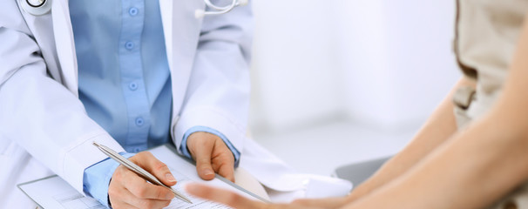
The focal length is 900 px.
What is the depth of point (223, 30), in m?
1.282
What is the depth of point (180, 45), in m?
1.206
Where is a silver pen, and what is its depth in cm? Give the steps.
Position in the image: (138, 170)
Endpoints: (93, 142), (192, 203)
Size in pixels = √((192 - 93)² + (203 - 142)²) = 116 px
Actual size ≈ 12.5 cm
Distance = focal length × actual size / size in pixels = 900 × 12.5 / 116 = 97.0 cm
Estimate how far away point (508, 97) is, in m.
0.688
